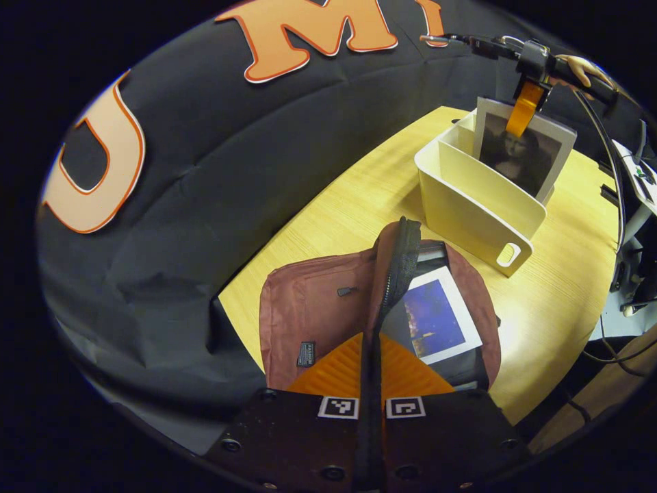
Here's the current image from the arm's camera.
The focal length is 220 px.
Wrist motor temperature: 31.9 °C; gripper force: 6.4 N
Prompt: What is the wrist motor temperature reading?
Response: 31.9 °C

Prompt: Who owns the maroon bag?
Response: The photo can't tell us that.

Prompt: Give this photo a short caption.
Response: Robot grippers handling pictures on a table

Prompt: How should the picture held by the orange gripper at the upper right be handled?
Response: Hold it gently by its edge and keep it upright so it doesn't bend or crease.

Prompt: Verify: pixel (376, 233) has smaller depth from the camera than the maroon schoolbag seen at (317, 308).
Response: no

